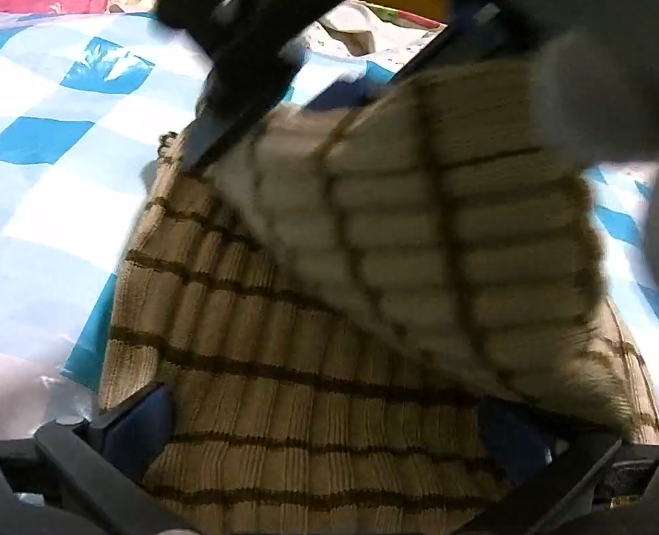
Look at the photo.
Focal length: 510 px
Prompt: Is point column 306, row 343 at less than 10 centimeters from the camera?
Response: no

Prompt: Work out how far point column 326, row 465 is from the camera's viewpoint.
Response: 13.6 centimeters

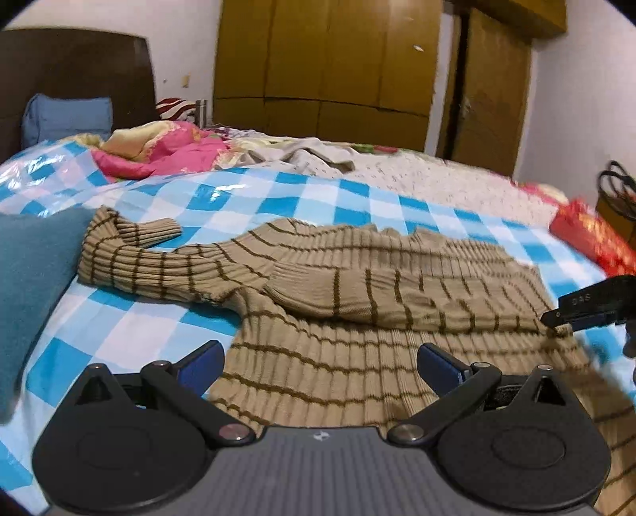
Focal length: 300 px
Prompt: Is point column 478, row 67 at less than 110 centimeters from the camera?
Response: no

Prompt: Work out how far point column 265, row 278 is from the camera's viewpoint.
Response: 25.2 centimeters

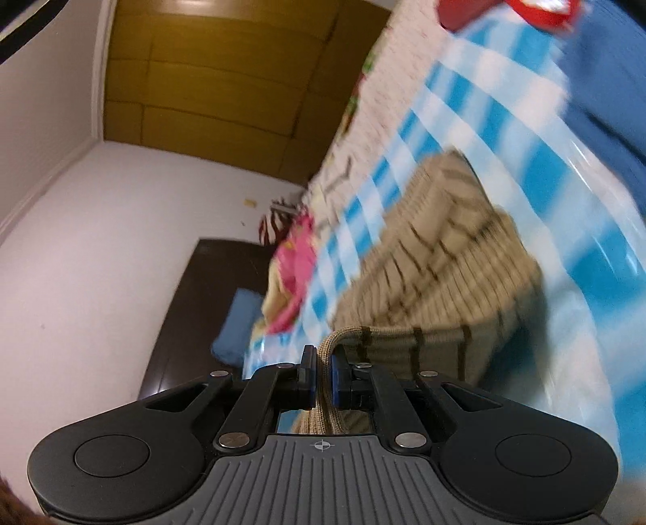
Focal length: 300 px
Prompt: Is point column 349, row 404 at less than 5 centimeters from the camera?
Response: no

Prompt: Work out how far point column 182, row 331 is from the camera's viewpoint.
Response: 131.6 centimeters

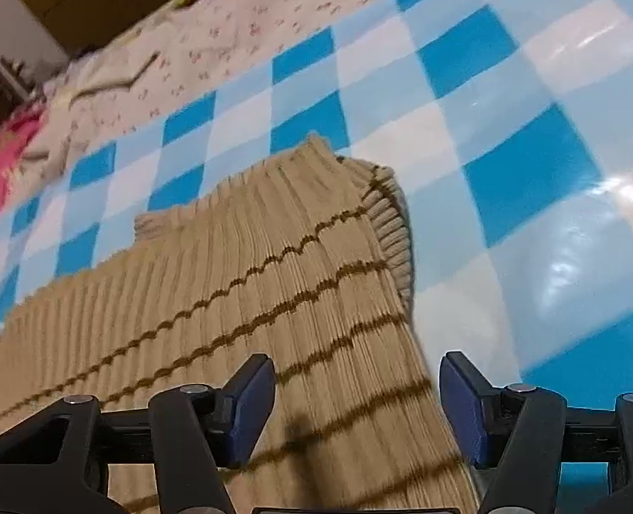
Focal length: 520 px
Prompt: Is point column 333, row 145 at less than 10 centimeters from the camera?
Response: no

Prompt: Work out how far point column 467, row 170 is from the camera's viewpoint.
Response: 23.2 centimeters

